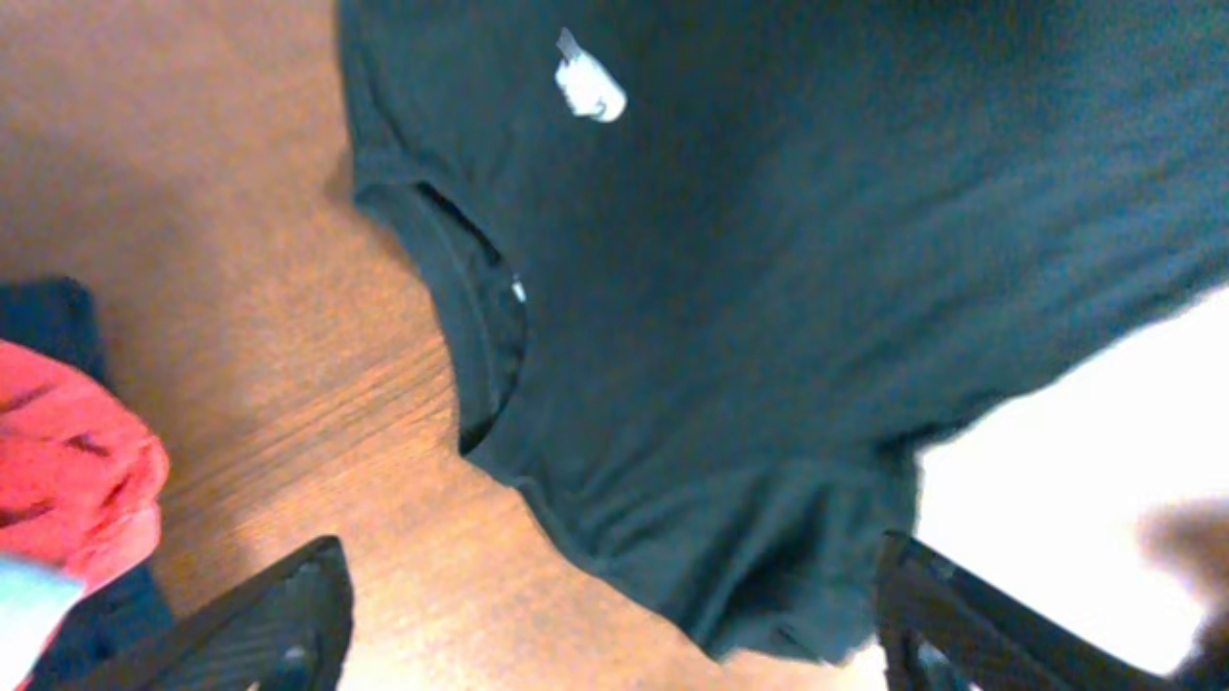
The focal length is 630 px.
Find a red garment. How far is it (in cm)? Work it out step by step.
Location: (83, 453)
Edge pixels: (84, 375), (84, 580)
Span in the image = 580 - 375 = 205 px
True span ≈ 8.5 cm
Depth = focal length * true span / span in the image = 630 * 8.5 / 205 = 26.1 cm
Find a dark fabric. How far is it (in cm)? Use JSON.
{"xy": [48, 325], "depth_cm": 28.0}
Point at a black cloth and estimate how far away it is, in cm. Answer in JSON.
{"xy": [890, 202], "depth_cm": 34.4}
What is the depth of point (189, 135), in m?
0.32
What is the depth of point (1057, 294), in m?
0.35
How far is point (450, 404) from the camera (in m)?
0.32
